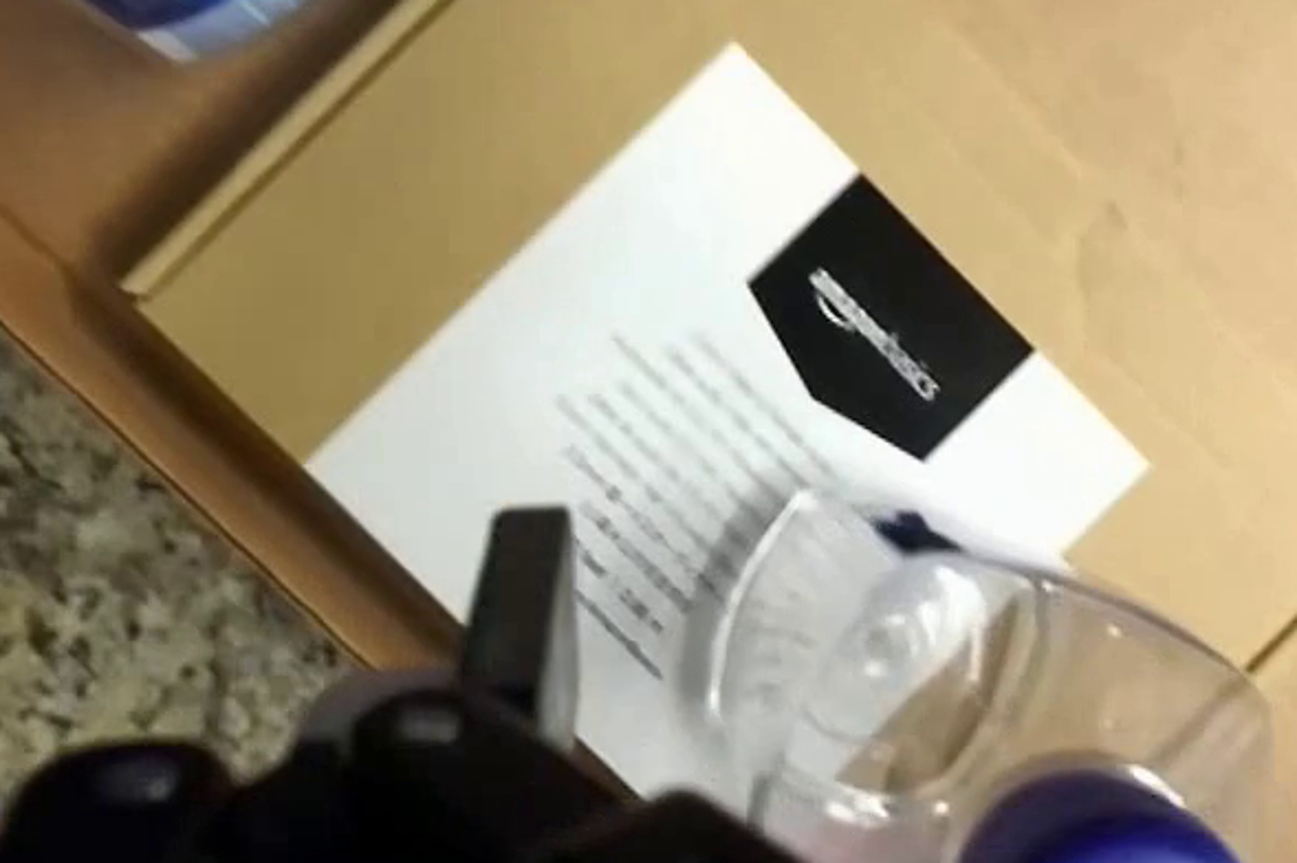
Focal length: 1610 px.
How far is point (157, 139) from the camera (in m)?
0.356
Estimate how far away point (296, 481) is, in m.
0.359
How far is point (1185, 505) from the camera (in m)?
0.349
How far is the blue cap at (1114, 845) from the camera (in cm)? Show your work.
True size ≈ 2.8 cm
Endpoints: (969, 845), (1225, 845)
Size in pixels = 1225 − 969 = 256 px
Depth = focal length × true size ÷ size in pixels = 1610 × 2.8 ÷ 256 = 17.6 cm
